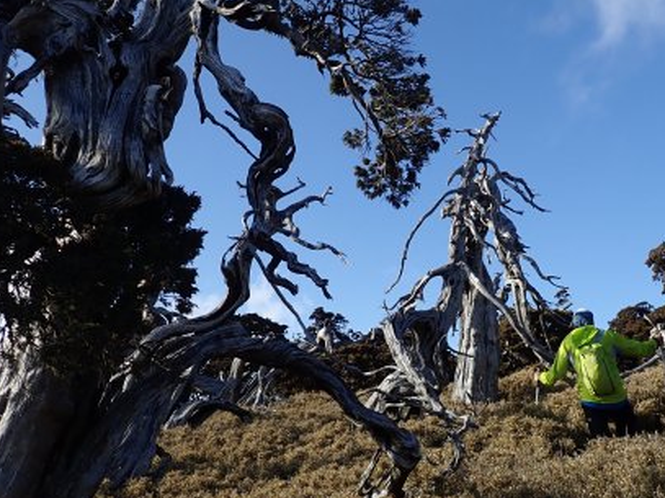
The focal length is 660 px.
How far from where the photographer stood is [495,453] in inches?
416

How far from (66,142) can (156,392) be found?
3084mm

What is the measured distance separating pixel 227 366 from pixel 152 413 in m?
18.6

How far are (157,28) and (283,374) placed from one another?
16228mm

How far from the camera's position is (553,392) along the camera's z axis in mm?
15413

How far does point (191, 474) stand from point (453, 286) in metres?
7.21

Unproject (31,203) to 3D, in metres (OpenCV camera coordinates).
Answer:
(-2.81, -0.43, 6.33)

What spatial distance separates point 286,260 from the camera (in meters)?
7.87

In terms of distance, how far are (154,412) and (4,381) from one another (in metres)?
1.64

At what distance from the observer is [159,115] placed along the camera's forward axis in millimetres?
8168

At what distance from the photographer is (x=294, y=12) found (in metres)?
10.7

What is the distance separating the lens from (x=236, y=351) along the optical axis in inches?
308

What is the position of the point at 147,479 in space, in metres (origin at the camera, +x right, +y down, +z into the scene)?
(-3.19, 3.99, 11.71)

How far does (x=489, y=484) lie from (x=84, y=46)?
758 centimetres

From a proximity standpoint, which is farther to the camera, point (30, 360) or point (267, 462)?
point (267, 462)

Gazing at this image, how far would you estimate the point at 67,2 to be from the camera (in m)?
8.40

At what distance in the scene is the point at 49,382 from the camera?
7.10m

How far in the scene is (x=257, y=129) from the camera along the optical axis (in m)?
8.33

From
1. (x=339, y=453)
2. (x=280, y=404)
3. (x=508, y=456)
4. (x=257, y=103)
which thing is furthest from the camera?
(x=280, y=404)

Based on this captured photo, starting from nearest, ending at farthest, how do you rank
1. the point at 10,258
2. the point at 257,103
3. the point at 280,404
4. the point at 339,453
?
the point at 10,258 < the point at 257,103 < the point at 339,453 < the point at 280,404

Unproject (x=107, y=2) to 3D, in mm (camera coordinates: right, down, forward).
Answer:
(-3782, -4154, 11227)

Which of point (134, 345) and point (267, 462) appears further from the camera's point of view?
point (267, 462)
